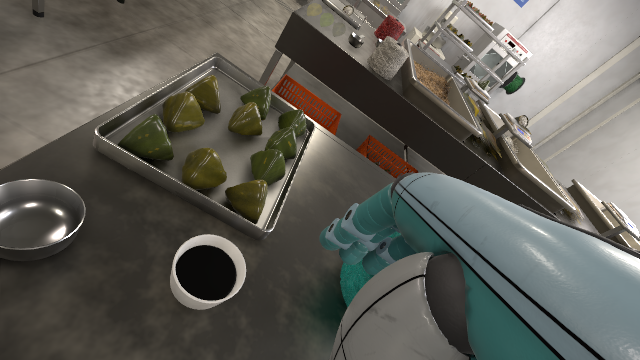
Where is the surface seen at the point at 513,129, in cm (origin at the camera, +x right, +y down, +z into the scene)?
(117.5, -30.7, 181.2)

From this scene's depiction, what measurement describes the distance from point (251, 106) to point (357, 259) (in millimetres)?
471

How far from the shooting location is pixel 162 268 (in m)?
0.394

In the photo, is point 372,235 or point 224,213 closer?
point 372,235

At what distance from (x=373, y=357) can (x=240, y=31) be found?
3215 millimetres

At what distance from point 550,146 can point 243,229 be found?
6688mm

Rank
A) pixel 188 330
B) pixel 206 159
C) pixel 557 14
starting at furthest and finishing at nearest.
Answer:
pixel 557 14, pixel 206 159, pixel 188 330

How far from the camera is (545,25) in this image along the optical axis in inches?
182.77

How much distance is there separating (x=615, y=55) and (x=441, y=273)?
6.790 m

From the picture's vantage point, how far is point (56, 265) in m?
0.335

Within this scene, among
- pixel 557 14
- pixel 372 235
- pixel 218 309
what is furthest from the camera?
pixel 557 14

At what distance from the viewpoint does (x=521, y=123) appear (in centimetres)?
188.0

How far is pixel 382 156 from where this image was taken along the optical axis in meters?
2.197

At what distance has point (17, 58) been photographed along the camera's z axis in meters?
1.366

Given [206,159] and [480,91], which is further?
[480,91]

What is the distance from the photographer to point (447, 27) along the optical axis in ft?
10.301

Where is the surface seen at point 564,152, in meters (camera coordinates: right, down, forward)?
(4.237, -0.477, 5.169)

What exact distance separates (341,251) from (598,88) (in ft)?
22.479

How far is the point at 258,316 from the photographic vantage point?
1.398 ft

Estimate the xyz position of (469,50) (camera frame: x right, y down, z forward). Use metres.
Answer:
(1.589, -1.376, 3.170)

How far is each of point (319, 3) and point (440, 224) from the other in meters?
2.049

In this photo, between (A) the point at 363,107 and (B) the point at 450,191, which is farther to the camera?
(A) the point at 363,107

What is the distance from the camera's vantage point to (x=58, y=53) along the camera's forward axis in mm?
1510
